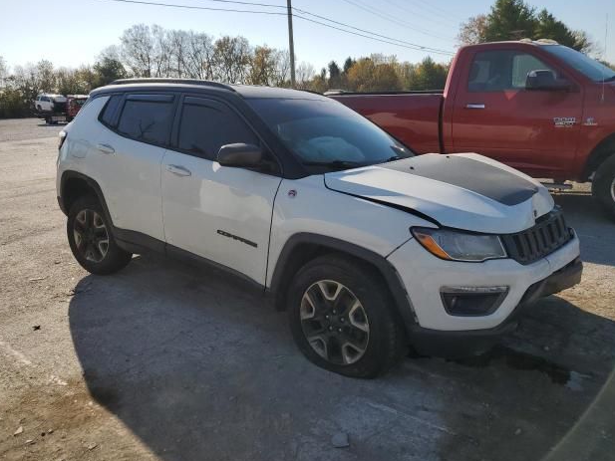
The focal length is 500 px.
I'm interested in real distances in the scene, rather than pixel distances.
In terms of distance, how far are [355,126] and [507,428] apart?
2397mm

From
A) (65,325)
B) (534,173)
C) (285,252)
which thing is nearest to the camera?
(285,252)

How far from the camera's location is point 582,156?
5.97 m

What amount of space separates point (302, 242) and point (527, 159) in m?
4.39

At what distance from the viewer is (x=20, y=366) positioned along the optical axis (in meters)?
3.25

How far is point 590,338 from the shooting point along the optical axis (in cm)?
342

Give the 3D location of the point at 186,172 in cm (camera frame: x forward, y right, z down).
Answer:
(364, -88, -42)

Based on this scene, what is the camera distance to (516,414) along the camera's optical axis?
105 inches

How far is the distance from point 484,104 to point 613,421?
4.65m

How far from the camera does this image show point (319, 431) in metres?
2.59

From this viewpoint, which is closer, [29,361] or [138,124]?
[29,361]

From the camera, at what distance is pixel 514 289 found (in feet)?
8.65

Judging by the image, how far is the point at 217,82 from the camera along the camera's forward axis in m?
3.90

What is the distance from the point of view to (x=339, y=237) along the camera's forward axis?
283cm

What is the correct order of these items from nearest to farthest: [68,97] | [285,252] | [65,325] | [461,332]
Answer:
[461,332] < [285,252] < [65,325] < [68,97]

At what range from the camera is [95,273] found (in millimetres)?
4743

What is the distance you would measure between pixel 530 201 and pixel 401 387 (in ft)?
4.51

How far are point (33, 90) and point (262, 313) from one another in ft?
184

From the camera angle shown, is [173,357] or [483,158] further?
[483,158]

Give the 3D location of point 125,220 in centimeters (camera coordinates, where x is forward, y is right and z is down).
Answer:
(421, -154, -8)

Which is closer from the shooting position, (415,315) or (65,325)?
(415,315)

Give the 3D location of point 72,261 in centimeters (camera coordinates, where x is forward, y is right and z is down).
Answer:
(525, -247, 32)

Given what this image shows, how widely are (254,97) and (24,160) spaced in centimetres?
1245
